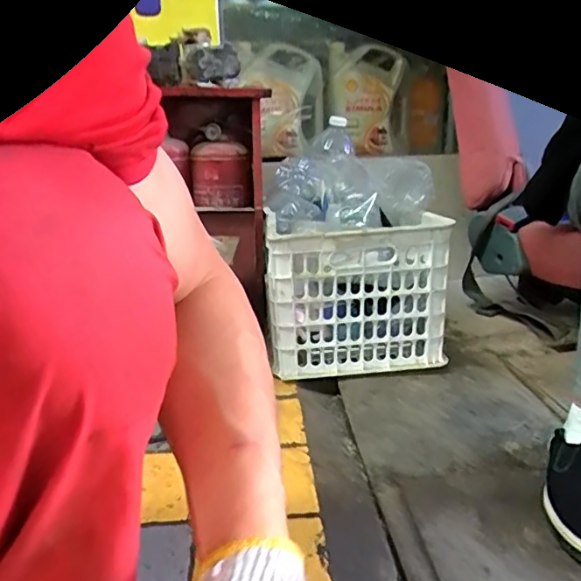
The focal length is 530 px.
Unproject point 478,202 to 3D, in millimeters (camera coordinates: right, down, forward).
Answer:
(422, -198, 1187)

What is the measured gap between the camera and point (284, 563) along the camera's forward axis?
0.253 m

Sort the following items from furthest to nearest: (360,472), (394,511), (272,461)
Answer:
1. (360,472)
2. (394,511)
3. (272,461)

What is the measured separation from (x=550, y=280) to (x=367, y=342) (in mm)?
421

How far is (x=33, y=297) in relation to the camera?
178 millimetres

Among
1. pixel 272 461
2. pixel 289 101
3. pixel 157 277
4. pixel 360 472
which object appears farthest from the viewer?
pixel 289 101

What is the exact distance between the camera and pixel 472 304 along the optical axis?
131.8 cm

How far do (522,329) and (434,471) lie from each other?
0.608 meters

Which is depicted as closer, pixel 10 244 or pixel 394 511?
pixel 10 244

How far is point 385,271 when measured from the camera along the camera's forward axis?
37.76 inches

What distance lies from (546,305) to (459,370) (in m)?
0.374

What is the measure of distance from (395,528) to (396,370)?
0.397 meters

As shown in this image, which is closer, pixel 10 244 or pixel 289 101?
pixel 10 244

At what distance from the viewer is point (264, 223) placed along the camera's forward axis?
1.150 metres

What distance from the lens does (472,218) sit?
124.3cm

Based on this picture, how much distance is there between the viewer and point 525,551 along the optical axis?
0.622m

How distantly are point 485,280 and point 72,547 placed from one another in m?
1.244

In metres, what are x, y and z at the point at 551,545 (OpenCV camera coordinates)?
(0.308, 0.301, 0.623)

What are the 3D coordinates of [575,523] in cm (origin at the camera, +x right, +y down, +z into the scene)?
(33.6, 27.5, 62.3)

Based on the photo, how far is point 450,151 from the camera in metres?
1.400

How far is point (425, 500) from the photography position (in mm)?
701

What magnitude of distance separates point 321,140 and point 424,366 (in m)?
0.578

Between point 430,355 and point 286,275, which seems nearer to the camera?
point 286,275
